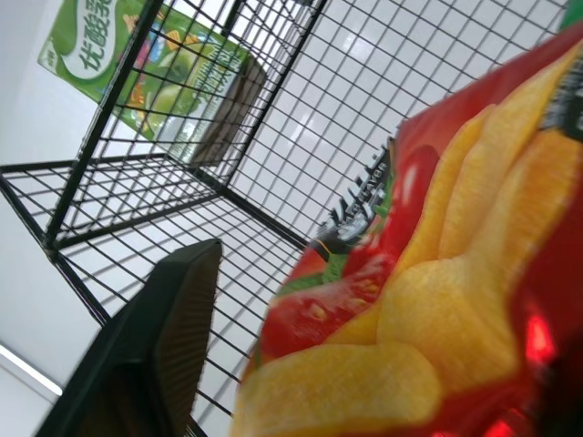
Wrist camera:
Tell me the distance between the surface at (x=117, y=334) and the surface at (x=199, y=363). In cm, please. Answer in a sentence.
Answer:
In the real scene, the surface at (x=117, y=334) and the surface at (x=199, y=363) are separated by 2.7 cm, point to point.
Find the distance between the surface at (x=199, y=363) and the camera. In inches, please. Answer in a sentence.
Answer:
The estimated depth of the surface at (x=199, y=363) from the camera is 3.3 in.
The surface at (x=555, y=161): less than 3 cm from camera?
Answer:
No.
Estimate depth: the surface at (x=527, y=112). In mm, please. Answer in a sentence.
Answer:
The camera is separated from the surface at (x=527, y=112) by 75 mm.
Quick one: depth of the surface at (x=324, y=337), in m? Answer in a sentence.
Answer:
The camera is separated from the surface at (x=324, y=337) by 0.082 m.
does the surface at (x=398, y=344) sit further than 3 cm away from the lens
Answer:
Yes.
